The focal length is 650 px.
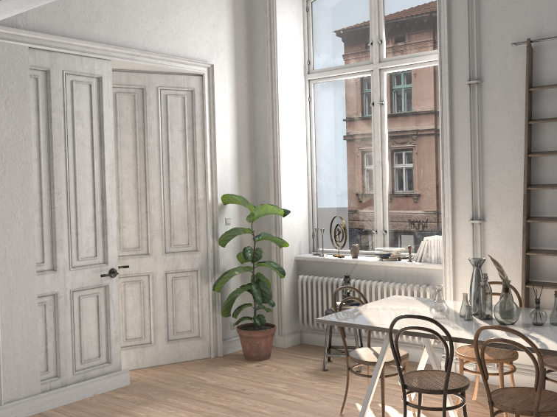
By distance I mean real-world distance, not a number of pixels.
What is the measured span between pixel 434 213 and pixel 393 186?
0.52 meters

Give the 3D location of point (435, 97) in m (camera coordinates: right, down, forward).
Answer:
(1.49, -1.06, 6.21)

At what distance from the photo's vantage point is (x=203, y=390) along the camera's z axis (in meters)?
5.49

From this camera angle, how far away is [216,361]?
640 cm

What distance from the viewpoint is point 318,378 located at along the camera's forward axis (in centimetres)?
575

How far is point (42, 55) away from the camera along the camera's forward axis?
5103 mm

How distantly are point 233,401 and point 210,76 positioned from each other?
312 centimetres

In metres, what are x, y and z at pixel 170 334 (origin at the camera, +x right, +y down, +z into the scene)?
(-1.04, 1.23, 6.36)

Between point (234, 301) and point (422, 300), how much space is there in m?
2.13

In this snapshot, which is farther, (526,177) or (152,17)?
(152,17)

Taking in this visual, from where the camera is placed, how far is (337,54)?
22.6ft

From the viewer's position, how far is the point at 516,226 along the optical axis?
528 cm

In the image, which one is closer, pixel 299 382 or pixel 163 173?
pixel 299 382

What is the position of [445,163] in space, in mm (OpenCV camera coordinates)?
(1436, -385, 5635)

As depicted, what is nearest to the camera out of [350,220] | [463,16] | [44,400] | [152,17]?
[44,400]

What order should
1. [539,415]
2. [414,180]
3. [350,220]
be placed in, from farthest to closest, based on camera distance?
[350,220]
[414,180]
[539,415]

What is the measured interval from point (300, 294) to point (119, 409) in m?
2.37

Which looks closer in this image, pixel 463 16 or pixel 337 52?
pixel 463 16

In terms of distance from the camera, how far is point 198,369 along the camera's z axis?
6132mm

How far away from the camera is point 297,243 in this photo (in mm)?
7022

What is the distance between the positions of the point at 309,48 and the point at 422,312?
3.55m

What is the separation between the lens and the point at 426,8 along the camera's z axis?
6.23 meters

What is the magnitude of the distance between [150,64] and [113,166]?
101cm
